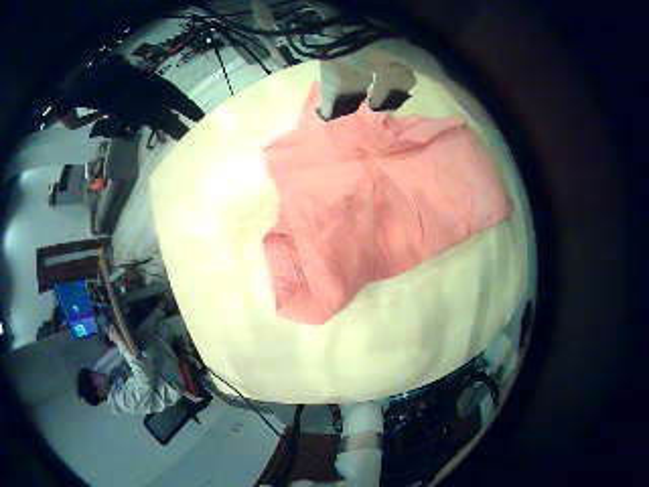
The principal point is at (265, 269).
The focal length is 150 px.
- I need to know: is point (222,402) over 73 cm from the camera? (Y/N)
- Y
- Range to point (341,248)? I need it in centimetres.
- 12.5 cm
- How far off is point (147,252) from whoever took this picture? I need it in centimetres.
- 181.6 cm
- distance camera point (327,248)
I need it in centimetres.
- 12.5 cm
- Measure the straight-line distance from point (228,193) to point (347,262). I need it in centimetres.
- 25.0 cm
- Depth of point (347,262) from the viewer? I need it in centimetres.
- 12.5 cm
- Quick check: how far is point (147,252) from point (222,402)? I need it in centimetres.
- 235.9 cm
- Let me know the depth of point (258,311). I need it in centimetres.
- 28.9 cm
